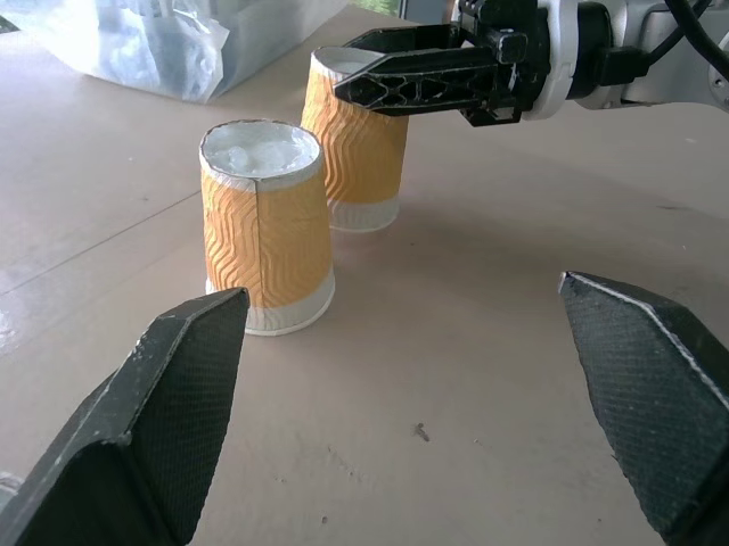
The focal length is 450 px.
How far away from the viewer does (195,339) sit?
75mm

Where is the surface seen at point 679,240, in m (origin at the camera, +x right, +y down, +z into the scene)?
(0.231, -0.025, 0.327)

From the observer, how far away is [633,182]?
383 mm

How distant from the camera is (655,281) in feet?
0.948

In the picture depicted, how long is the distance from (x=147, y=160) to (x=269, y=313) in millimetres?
209

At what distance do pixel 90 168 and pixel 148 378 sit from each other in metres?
0.342

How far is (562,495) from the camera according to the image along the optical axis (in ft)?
0.596

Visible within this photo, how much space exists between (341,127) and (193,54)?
0.841ft

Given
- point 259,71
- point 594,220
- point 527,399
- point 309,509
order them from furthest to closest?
1. point 259,71
2. point 594,220
3. point 527,399
4. point 309,509

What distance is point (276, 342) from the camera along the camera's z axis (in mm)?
229

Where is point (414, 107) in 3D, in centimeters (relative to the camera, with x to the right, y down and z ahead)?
(2.4, -8.4, 22.4)

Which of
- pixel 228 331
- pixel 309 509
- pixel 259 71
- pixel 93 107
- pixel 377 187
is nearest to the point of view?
pixel 228 331

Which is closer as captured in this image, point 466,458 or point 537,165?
point 466,458

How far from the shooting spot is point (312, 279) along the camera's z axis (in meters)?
0.231

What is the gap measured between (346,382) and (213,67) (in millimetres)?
344

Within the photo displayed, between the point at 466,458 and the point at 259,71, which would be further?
the point at 259,71

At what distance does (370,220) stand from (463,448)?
0.483 feet

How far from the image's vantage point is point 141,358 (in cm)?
6.8

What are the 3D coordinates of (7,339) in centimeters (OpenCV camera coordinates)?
(-17.6, 3.2, 21.7)

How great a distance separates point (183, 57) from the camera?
0.412 meters

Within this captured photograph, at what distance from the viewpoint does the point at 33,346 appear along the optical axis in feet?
0.706

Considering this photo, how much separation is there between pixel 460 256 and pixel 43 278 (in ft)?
0.810

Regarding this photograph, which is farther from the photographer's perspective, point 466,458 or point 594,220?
point 594,220
